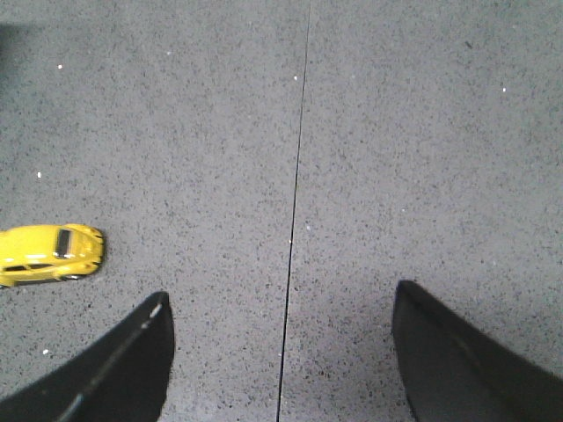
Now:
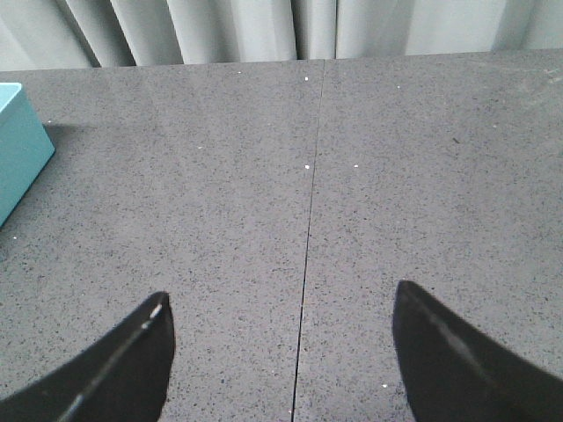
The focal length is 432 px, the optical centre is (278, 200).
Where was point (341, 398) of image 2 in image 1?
[333, 340]
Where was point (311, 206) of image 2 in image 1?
[301, 126]
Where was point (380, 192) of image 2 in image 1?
[379, 109]
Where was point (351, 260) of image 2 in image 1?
[345, 190]
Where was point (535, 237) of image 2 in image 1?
[550, 162]
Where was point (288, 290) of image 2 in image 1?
[275, 225]
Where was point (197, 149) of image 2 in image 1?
[165, 55]
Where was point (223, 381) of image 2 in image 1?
[207, 324]
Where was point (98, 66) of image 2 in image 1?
out of view
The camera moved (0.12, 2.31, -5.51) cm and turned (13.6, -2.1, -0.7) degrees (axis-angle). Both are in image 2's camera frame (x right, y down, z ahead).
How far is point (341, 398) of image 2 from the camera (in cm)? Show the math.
Same point in image 1: (333, 340)
Lens distortion: small
Without the rotation = (333, 340) rotated by (-13.6, 2.1, 0.7) degrees = (354, 467)
Shift in y = 467 - 398 = 69 px
Pixels from centre = 467 - 200 = 267 px
Depth = (focal length * move down - pixels from centre * move ahead) / shift = (432 * 2.31 - 267 * (-5.51)) / 69 = (997.92 - (-1471.17)) / 69 = 2469.09 / 69 = 35.8 cm
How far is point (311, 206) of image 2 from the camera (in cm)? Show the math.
Same point in image 1: (301, 126)
Lens distortion: small
Without the rotation = (301, 126) rotated by (-13.6, 2.1, 0.7) degrees = (317, 230)
Shift in y = 230 - 206 = 24 px
Pixels from centre = 230 - 200 = 30 px
Depth = (focal length * move down - pixels from centre * move ahead) / shift = (432 * 2.31 - 30 * (-5.51)) / 24 = (997.92 - (-165.3)) / 24 = 1163.22 / 24 = 48.5 cm
